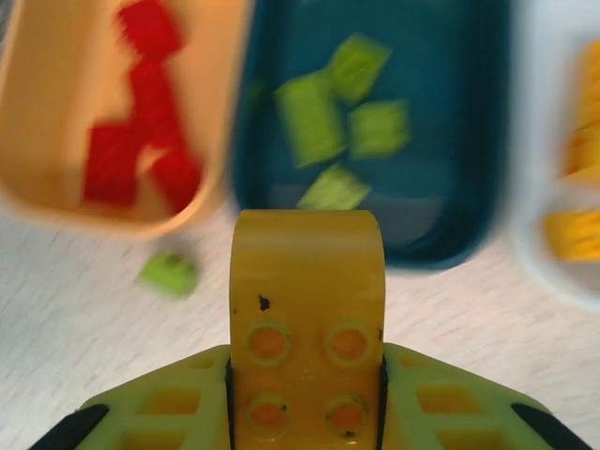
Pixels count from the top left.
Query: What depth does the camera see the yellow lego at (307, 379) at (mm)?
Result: Somewhere near 73 mm.
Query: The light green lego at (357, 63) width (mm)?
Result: Around 36 mm, I'd say.
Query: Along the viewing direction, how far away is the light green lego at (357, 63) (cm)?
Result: Around 26.8 cm.
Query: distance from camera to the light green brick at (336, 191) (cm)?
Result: The depth is 25.9 cm.
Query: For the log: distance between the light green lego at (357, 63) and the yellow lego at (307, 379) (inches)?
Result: Estimated: 9.9 in.
